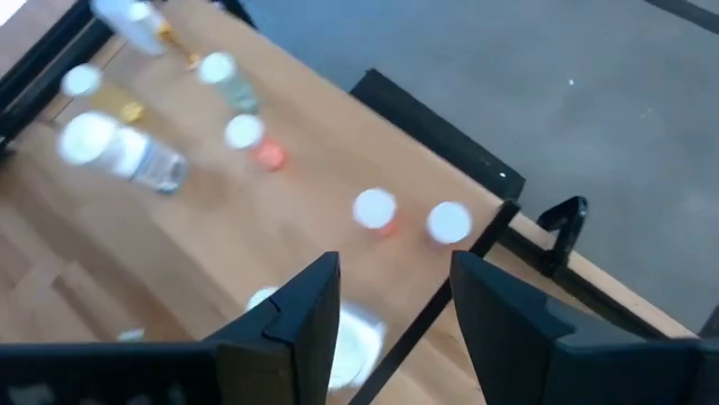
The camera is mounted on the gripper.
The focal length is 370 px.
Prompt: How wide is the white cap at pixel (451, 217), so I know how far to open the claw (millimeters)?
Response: 28 mm

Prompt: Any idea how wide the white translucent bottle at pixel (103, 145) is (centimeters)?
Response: 3.8 cm

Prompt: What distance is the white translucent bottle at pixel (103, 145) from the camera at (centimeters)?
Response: 25.5 cm

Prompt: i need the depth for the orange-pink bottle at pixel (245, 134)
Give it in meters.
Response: 0.269 m

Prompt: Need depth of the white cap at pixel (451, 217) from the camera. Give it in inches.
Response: 9.3 in

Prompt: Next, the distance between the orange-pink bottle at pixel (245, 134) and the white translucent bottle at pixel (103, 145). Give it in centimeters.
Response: 9.8 cm

